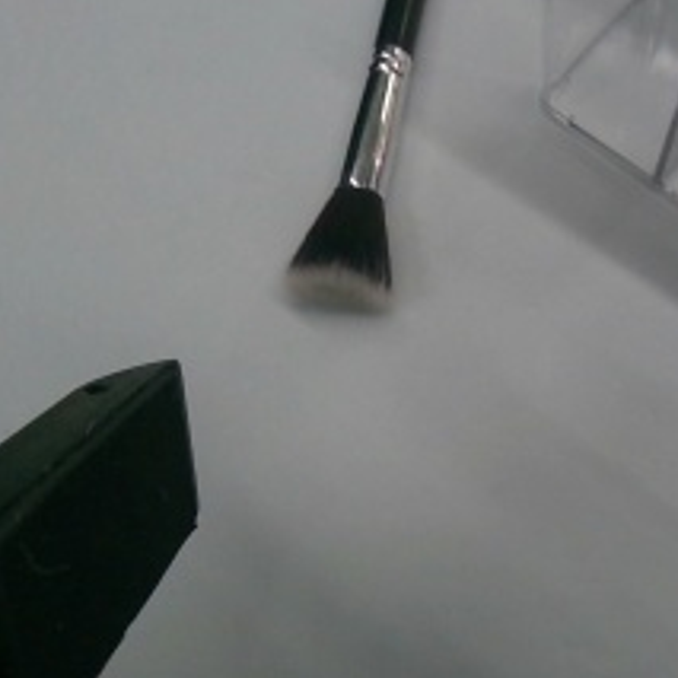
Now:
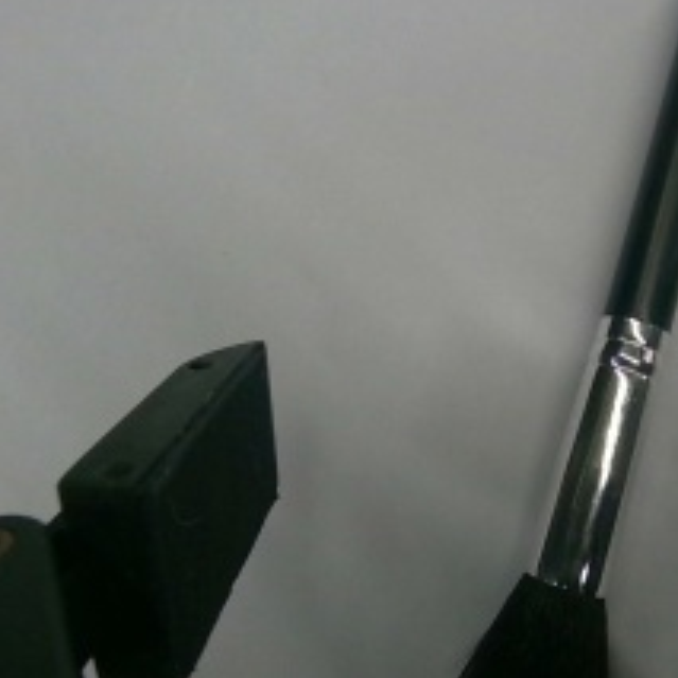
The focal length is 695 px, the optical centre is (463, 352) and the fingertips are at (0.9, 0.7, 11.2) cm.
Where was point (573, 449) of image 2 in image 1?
[362, 115]
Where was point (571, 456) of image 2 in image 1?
[361, 118]
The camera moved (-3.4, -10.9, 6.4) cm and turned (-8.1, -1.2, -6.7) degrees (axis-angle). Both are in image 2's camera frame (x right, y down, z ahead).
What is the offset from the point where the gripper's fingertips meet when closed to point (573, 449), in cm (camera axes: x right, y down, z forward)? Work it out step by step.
Match in image 1: (362, 115)
Lens distortion: small
Corrected for the turn = (362, 115) rotated by (8.1, 1.2, 6.7) degrees = (407, -10)
Disparity in y = -10 − 449 = -459 px
Pixels from centre = -10 − 352 = -362 px
Depth = (focal length × move down − pixels from centre × move ahead) / disparity = (695 × (-10.9) − (-362) × 6.4) / (-459) = (-7575.5 − (-2316.8)) / (-459) = -5258.7 / (-459) = 11.5 cm
Right of the camera = (x − centre x) × depth / focal length = (573 − 463) × 11.5 / 695 = 1.8 cm
Down from the camera = (y − centre y) × depth / focal length = (449 − 352) × 11.5 / 695 = 1.6 cm
Offset = (right, down, depth) − fingertips = (1.8, 1.6, 11.5) − (0.9, 0.7, 11.2) = (0.9, 0.9, 0.3) cm
Would closing now pinch that exact spot? yes
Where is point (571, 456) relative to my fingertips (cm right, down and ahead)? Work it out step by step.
Match in image 1: (361, 118)
Lens distortion: small
Corrected for the turn = (361, 118) rotated by (8.1, 1.2, 6.7) degrees = (406, -7)
Disparity in y = -7 − 456 = -463 px
Pixels from centre = -7 − 352 = -359 px
Depth = (focal length × move down − pixels from centre × move ahead) / disparity = (695 × (-10.9) − (-359) × 6.4) / (-463) = (-7575.5 − (-2297.6)) / (-463) = -5277.9 / (-463) = 11.4 cm
Right of the camera = (x − centre x) × depth / focal length = (571 − 463) × 11.4 / 695 = 1.8 cm
Down from the camera = (y − centre y) × depth / focal length = (456 − 352) × 11.4 / 695 = 1.7 cm
Offset = (right, down, depth) − fingertips = (1.8, 1.7, 11.4) − (0.9, 0.7, 11.2) = (0.9, 1.0, 0.2) cm
Would closing now pinch that exact spot? maybe
